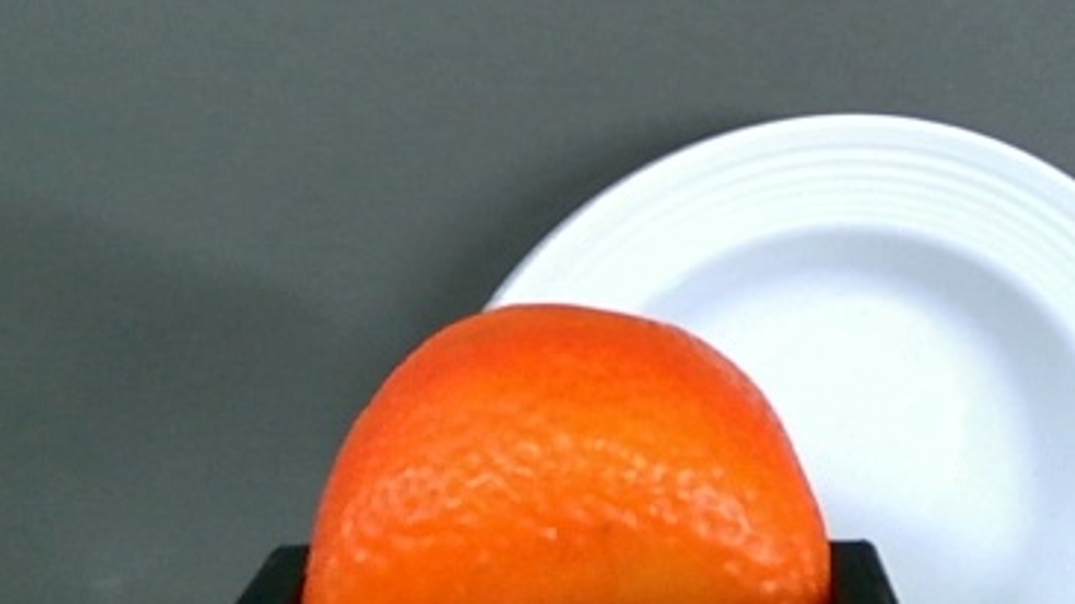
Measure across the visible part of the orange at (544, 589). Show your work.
True size ≈ 6.3 cm
Edge pixels: (304, 589), (829, 589)
Size in pixels = 829 − 304 = 525 px
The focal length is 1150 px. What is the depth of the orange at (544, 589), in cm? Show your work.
Distance from the camera = focal length × true size ÷ size in pixels = 1150 × 6.3 ÷ 525 = 13.8 cm
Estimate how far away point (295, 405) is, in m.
0.318
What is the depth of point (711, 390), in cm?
14.4
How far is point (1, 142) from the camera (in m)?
0.301
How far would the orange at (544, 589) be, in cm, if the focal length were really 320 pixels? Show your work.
Distance from the camera = focal length × true size ÷ size in pixels = 320 × 6.3 ÷ 525 = 3.8 cm
